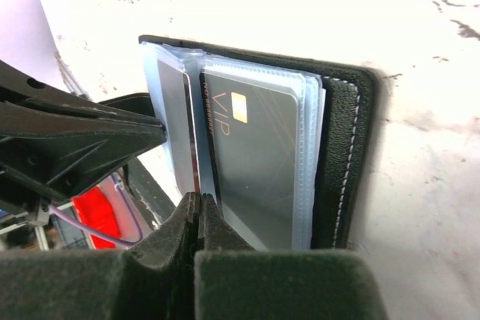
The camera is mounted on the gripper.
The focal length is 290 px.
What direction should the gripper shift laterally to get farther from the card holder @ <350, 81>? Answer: Left
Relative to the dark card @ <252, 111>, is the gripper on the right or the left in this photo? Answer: Left
